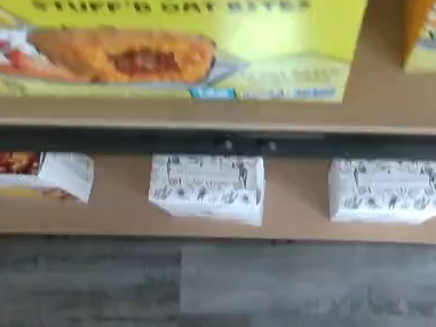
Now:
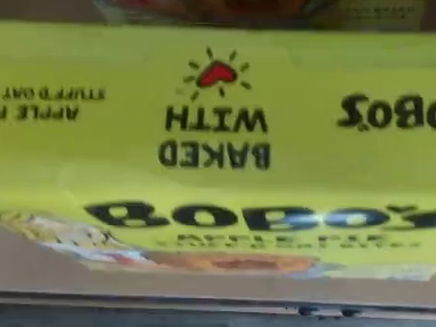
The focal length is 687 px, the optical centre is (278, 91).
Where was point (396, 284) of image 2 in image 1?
[308, 104]
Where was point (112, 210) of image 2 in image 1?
out of view
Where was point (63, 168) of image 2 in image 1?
out of view
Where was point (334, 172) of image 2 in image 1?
out of view
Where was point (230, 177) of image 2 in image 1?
out of view
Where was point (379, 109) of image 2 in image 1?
out of view
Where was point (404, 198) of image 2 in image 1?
out of view
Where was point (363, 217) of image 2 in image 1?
out of view
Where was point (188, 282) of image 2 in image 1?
[95, 106]
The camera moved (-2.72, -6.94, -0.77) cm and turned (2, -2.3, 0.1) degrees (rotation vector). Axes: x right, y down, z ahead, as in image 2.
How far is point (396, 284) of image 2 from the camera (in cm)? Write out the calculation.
In image 1: (308, 104)
Lens distortion: small
Corrected for the turn = (308, 104) rotated by (-2, 2.3, -0.1) degrees = (336, 128)
Parallax in y = 128 - 284 = -156 px
Pixels from centre = 128 - 91 = 37 px
Depth = (focal length * move down - pixels from centre * move ahead) / parallax = (687 * (-6.94) - 37 * (-0.77)) / (-156) = (-4767.78 - (-28.49)) / (-156) = -4739.29 / (-156) = 30.4 cm
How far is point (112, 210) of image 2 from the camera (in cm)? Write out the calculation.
In image 1: out of view, so can't triangulate
Depth by eye ~ 18.9 cm
